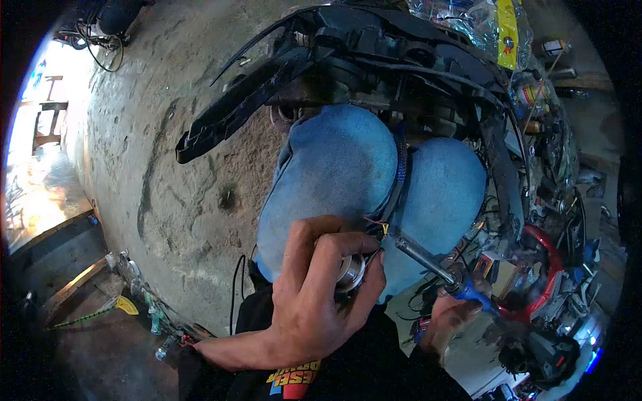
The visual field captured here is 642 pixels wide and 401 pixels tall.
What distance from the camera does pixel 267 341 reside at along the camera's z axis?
0.171 meters

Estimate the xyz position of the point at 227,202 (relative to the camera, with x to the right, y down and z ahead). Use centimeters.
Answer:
(-32.4, 0.3, 66.1)

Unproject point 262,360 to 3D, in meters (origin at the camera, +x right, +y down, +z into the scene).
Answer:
(-0.065, 0.177, 0.171)

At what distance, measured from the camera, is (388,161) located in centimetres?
16.3

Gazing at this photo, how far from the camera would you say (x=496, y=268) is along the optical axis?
22.27 inches

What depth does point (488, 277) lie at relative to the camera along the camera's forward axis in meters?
0.566

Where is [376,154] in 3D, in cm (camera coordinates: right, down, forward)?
(4.5, -3.8, 15.9)

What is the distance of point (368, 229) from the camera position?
179 mm

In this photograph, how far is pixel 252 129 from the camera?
23.85 inches

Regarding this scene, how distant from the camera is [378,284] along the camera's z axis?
0.514 feet

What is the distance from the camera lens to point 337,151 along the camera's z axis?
0.159m

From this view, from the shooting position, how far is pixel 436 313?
265mm

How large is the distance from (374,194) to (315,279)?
88 mm
